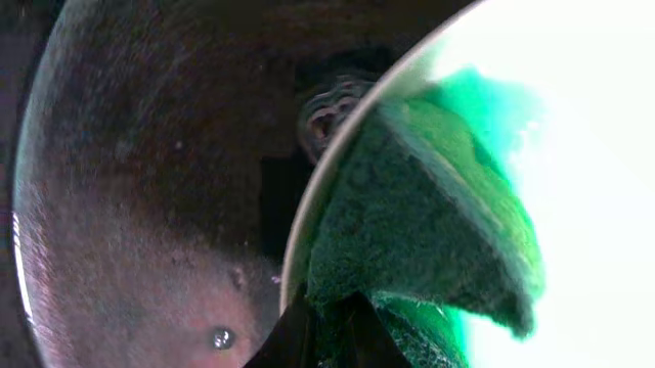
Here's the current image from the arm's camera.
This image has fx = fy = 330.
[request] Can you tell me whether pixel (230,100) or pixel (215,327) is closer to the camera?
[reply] pixel (230,100)
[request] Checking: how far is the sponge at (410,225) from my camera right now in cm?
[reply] 9.4
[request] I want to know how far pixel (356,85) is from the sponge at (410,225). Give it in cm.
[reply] 4.3
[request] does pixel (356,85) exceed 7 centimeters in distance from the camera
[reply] Yes.
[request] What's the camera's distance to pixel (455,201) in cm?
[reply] 9.2
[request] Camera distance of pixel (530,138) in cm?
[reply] 9.9
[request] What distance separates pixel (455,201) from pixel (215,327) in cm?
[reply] 9.2
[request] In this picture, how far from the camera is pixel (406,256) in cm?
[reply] 9.5
